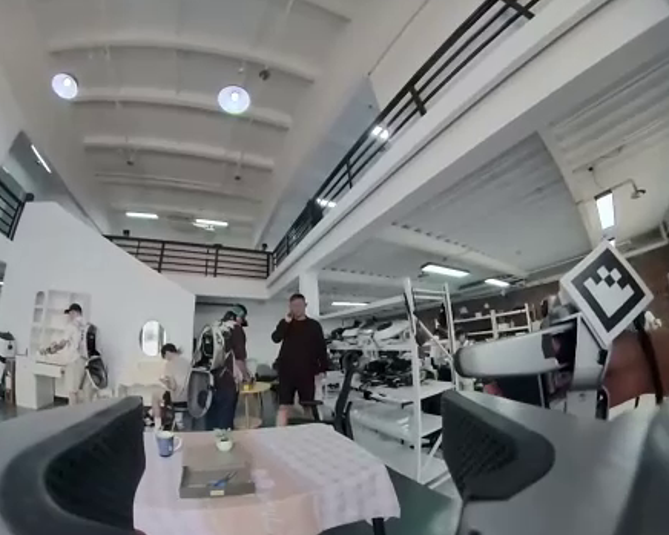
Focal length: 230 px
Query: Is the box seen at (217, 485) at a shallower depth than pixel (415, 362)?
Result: Yes
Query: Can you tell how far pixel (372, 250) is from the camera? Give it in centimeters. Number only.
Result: 392
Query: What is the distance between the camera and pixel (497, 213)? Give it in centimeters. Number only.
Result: 297
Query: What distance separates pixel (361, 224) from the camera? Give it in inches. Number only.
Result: 100
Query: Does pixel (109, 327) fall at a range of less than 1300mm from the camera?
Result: No
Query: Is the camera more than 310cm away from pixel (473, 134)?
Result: No
